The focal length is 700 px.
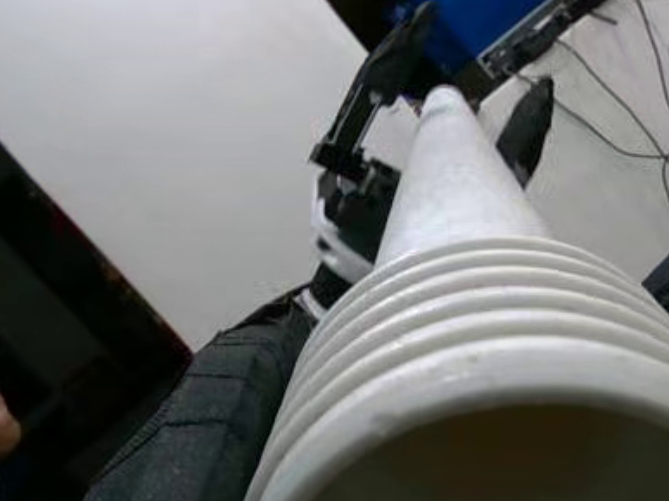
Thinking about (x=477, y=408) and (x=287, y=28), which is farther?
(x=287, y=28)

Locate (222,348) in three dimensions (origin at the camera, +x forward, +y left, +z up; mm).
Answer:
(82, 13, -11)

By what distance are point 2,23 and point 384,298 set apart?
108.8 cm

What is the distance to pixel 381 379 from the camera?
0.060 metres

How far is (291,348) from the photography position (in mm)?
89

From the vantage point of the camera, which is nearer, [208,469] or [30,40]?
[208,469]

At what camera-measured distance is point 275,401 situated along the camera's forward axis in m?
0.076

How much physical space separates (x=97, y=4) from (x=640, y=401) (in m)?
1.081

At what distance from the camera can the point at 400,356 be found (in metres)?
0.061

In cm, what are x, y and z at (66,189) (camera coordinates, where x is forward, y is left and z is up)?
(102.7, 37.1, 8.6)

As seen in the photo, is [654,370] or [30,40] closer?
[654,370]

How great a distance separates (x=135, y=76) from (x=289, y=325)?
3.284ft

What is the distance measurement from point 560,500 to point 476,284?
36 millimetres

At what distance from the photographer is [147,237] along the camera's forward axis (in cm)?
103.8

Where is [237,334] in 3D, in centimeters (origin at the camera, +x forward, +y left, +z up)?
(8.9, 1.2, -1.0)

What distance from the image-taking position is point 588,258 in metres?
0.075

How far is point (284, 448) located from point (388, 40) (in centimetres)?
29.1

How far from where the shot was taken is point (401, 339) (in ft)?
0.207

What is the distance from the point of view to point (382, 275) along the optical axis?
7.6cm

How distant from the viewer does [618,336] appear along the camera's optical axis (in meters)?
0.061
